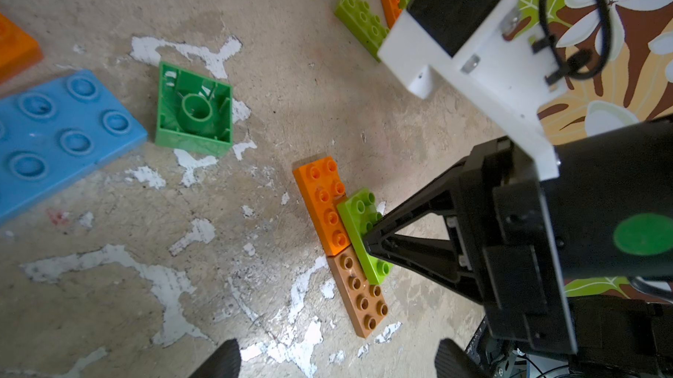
Distance from the claw tips to the orange studded plastic brick at pixel column 362, row 298 is estimated at 9.4cm.
Distance from the claw tips to the blue brick at pixel column 62, row 128 is estimated at 13.9cm.
